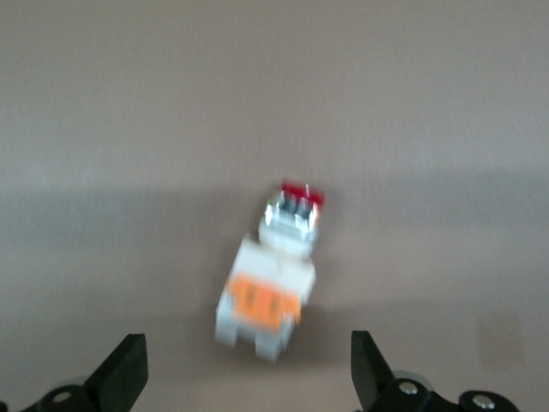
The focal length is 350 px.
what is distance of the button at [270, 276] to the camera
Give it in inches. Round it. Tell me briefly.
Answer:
The distance from the camera to the button at [270, 276] is 7in.
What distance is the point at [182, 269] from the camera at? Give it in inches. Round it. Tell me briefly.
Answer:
Seen from the camera, the point at [182, 269] lies at a depth of 7in.
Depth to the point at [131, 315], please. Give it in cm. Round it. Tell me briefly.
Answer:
The estimated depth of the point at [131, 315] from the camera is 18cm.
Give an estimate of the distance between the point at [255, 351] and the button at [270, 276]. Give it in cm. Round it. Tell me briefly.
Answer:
The estimated distance from the button at [270, 276] to the point at [255, 351] is 5cm.
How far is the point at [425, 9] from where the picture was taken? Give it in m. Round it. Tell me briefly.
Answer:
From the lens, the point at [425, 9] is about 0.18m away.
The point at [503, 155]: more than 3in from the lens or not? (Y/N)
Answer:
Y.
